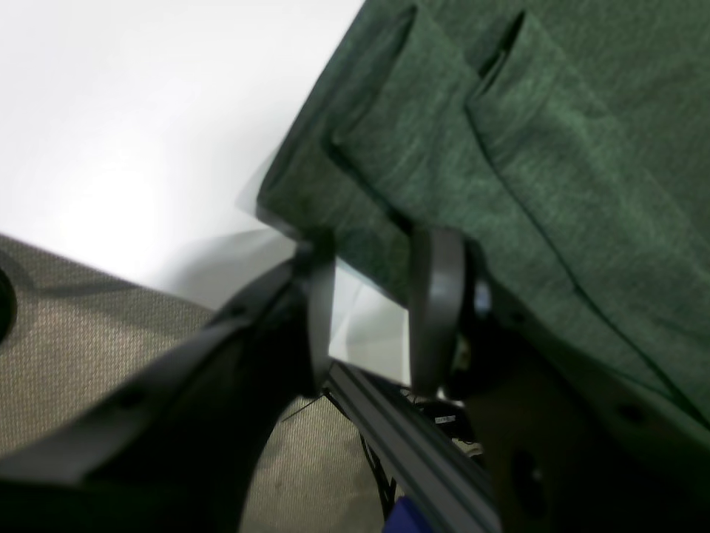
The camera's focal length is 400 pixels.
the spot at pixel x=507, y=27 observed depth (cm) ... 15.3
camera distance difference the spot at pixel x=627, y=226 vs the spot at pixel x=198, y=254 (cm) ... 4.3
measured depth of the spot at pixel x=555, y=312 (cm) ... 17.0
range to the spot at pixel x=151, y=181 (cm) ... 12.1
farther from camera (the spot at pixel x=80, y=275 vs the spot at pixel x=592, y=206) ... spot at pixel x=80, y=275
3D distance between the spot at pixel x=507, y=27 and the spot at pixel x=555, y=312 (cm) ... 11.8
3D distance between the spot at pixel x=151, y=181 and the spot at pixel x=198, y=254 (cm) ... 2.4
